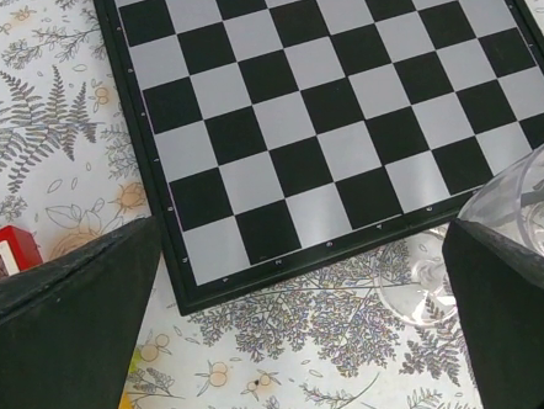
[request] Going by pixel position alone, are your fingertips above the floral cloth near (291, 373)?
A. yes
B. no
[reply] A
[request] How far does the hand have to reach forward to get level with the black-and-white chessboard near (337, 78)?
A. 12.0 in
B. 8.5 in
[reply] B
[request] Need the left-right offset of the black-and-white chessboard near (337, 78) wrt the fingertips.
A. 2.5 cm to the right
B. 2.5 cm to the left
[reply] A
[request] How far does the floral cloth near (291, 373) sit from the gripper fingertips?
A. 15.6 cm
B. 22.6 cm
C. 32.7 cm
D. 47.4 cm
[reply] B
